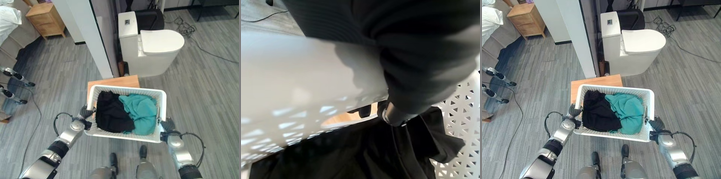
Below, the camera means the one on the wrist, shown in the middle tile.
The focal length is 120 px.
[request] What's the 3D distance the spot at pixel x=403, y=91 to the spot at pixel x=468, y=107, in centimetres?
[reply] 16.1 cm
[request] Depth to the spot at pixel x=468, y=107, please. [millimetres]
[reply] 163 mm
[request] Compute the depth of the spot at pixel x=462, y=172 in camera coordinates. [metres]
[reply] 0.171 m
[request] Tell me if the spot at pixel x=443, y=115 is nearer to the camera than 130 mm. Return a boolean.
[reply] False
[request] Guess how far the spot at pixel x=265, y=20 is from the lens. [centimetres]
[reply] 69.0 cm
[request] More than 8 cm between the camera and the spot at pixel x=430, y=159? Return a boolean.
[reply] True
